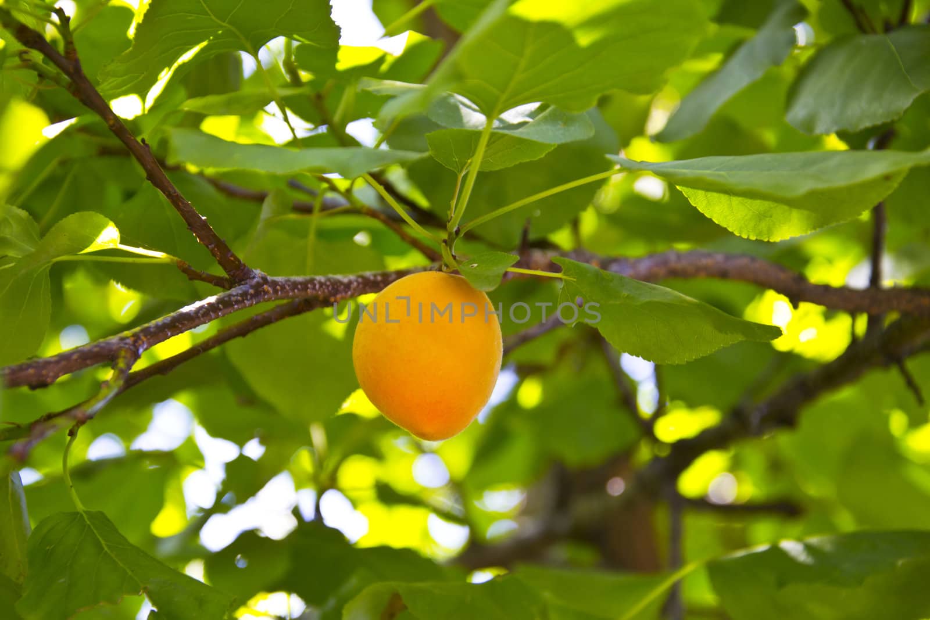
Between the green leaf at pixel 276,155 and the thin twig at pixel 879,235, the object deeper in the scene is the thin twig.
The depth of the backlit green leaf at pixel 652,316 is 12.9 inches.
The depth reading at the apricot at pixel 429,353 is 12.2 inches.
